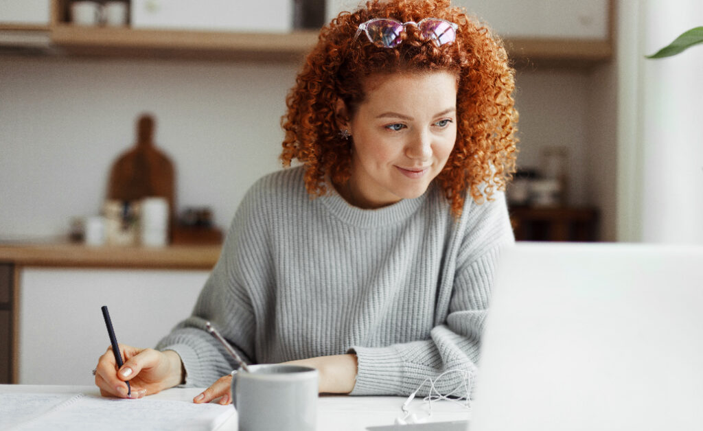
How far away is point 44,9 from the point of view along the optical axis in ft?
8.20

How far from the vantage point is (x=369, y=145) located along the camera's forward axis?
44.2 inches

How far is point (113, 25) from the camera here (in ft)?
8.56

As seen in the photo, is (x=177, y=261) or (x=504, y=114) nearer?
(x=504, y=114)

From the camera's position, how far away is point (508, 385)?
1.70 ft

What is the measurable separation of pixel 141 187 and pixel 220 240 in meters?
0.42

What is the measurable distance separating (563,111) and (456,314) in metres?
2.06

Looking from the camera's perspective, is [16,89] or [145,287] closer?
[145,287]

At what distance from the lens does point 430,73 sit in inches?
42.3

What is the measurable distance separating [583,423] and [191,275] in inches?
79.7

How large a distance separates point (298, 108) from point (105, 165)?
1.88 metres

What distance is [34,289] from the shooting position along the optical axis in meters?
2.38

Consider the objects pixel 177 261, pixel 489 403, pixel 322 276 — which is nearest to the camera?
pixel 489 403

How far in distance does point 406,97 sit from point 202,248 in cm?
155

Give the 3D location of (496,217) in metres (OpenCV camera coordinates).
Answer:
(0.25, 0.00, 1.21)

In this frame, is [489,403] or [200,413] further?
[200,413]

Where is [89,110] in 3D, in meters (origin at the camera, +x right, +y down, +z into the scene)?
(-1.10, -0.44, 2.90)

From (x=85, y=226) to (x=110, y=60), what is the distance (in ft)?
2.31

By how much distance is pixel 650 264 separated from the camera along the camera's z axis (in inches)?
19.8

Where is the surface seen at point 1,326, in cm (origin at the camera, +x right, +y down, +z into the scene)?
(-121, 38, 238)

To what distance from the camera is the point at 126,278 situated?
7.89 ft

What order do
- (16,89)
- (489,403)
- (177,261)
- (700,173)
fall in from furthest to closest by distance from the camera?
1. (16,89)
2. (177,261)
3. (700,173)
4. (489,403)

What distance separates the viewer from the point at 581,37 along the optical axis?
2600 mm
